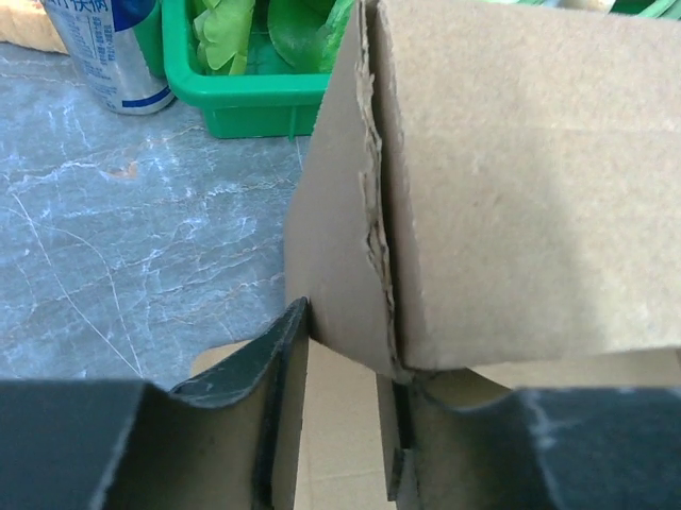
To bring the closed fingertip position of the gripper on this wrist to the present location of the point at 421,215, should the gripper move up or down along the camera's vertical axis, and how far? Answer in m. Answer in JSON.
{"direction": "up", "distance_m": 0.027}

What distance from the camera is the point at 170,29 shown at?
0.683ft

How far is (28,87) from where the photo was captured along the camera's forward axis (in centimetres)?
25.0

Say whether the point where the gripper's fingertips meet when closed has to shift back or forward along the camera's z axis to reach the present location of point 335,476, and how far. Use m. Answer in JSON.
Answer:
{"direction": "forward", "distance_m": 0.064}

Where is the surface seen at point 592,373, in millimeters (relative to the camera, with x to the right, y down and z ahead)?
(150, 72, 252)

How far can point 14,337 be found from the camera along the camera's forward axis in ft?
0.68

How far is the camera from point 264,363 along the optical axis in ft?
0.29

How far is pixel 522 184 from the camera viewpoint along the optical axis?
87 mm

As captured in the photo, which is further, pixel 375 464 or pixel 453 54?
pixel 375 464

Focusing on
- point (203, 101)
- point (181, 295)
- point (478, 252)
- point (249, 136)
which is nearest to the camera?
point (478, 252)

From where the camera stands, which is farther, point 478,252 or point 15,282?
point 15,282

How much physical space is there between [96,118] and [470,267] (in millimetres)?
261

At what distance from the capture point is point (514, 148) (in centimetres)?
8.9

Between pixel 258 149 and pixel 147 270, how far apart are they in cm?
10.0

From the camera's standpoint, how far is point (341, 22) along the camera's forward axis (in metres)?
0.21

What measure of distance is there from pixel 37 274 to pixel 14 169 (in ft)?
0.21

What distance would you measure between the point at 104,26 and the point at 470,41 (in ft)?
0.59

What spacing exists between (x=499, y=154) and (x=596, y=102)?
30 millimetres

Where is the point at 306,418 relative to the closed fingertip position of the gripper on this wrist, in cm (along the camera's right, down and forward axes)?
(-1.9, 6.6, 7.0)

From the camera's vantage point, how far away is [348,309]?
106mm

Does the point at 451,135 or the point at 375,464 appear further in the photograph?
the point at 375,464

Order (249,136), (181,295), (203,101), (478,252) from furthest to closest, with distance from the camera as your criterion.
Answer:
(249,136), (181,295), (203,101), (478,252)

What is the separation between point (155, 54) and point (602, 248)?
0.23m

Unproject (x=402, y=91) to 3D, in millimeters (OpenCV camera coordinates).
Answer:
(12, -34, 87)

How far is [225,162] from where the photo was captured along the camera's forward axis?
10.17 inches

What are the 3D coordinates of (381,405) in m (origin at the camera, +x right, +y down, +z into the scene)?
(0.009, 0.041, 0.115)

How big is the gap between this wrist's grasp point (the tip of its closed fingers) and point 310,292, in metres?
0.01
